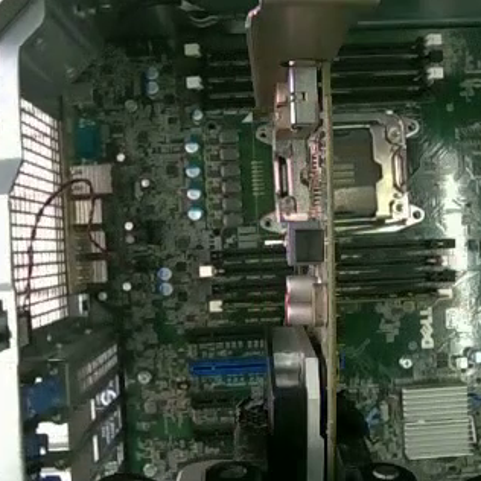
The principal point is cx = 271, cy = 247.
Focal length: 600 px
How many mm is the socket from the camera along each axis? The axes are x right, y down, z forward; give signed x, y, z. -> (68, -48, 381)
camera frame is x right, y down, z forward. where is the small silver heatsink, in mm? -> (109, 111, 383)
